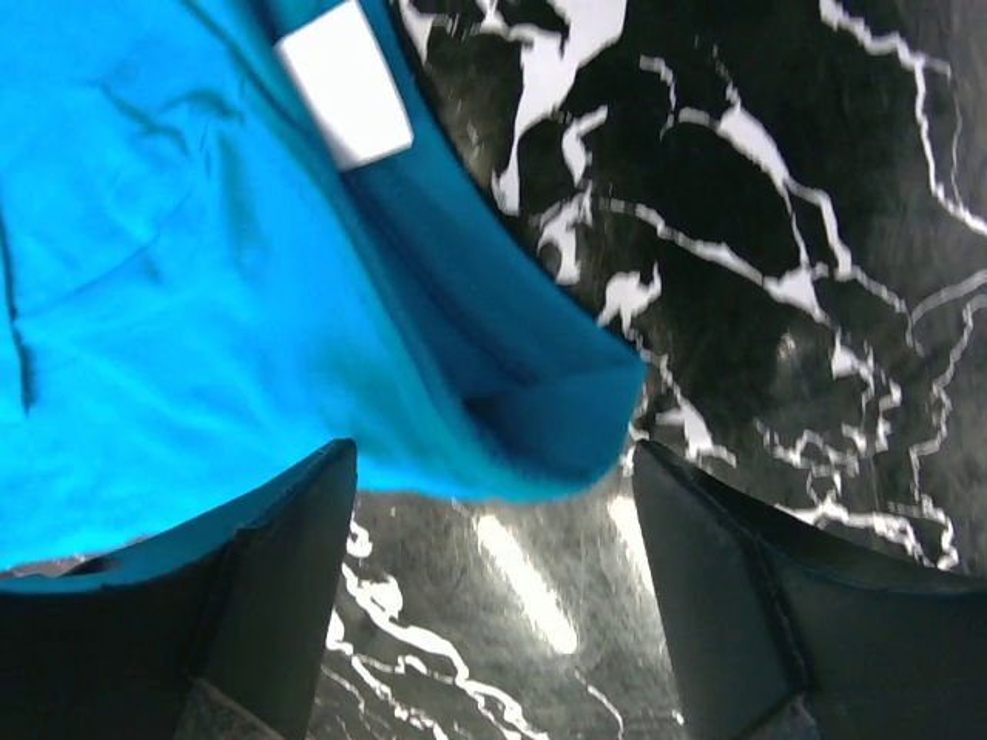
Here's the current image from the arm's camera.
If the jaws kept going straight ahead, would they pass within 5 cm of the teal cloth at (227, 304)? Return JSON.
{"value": false}

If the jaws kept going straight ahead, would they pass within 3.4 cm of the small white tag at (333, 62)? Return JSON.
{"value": false}

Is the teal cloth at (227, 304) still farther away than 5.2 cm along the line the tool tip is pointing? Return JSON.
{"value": false}

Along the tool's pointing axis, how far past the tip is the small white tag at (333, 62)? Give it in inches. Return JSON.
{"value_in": 1.6}

